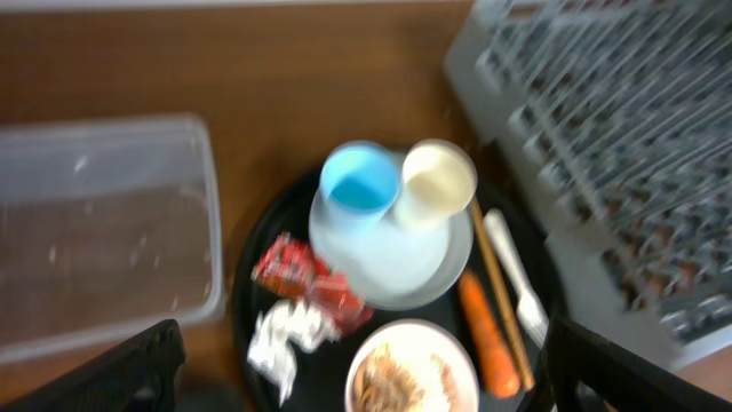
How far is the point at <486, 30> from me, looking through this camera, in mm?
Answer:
About 474 mm
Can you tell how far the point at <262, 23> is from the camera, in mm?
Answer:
About 546 mm
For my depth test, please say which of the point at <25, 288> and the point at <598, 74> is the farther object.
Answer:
The point at <598, 74>
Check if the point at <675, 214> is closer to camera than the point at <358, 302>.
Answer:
No
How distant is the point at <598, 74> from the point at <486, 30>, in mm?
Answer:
About 241 mm
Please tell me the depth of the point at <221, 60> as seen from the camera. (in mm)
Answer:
About 507 mm
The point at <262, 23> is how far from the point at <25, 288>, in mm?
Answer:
About 436 mm
